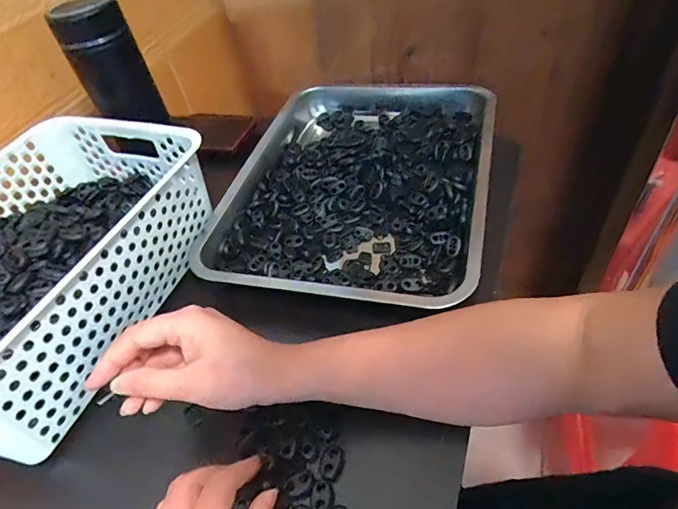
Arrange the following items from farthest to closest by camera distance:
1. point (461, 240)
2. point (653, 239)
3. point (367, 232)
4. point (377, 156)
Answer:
point (653, 239), point (377, 156), point (367, 232), point (461, 240)

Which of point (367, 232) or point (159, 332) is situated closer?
point (159, 332)

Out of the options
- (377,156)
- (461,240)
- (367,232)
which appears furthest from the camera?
(377,156)

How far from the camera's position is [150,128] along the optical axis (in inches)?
17.98

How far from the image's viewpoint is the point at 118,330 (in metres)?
0.374

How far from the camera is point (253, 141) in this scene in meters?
0.693

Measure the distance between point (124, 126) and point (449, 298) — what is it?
376 mm

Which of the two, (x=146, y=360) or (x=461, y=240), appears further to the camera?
(x=461, y=240)

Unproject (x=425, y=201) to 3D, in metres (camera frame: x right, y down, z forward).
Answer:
(0.088, -0.054, 0.453)

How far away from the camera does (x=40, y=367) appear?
312 mm

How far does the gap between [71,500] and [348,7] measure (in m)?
0.748

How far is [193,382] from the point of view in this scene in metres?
0.279

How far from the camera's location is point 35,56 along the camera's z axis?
529 mm

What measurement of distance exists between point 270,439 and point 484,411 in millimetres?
153

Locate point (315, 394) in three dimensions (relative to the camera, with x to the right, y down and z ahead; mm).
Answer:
(-16, 95, 303)

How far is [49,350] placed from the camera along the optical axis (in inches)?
12.43

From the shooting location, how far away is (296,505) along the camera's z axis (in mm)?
290

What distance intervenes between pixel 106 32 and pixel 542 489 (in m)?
0.680

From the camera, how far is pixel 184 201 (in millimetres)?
423

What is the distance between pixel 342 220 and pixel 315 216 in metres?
0.030

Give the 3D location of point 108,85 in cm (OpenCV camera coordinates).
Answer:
(-26.1, -19.1, 50.5)

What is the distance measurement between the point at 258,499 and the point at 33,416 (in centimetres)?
17.5

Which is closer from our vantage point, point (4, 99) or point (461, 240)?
point (461, 240)
